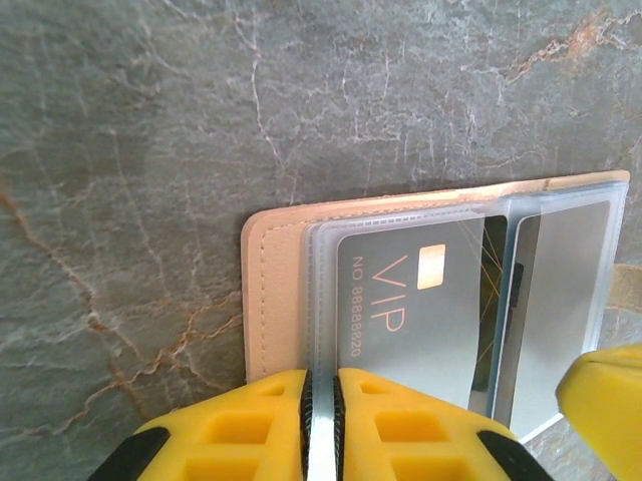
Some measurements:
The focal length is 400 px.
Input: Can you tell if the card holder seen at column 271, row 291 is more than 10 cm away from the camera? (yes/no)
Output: No
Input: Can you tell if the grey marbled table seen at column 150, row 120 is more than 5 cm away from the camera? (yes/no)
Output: Yes
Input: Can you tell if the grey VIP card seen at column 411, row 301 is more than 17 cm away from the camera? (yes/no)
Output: No
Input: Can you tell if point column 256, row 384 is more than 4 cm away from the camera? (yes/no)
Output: Yes
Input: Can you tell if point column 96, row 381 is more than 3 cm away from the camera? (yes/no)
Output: Yes
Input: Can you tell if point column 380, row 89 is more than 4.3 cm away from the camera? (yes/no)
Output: Yes
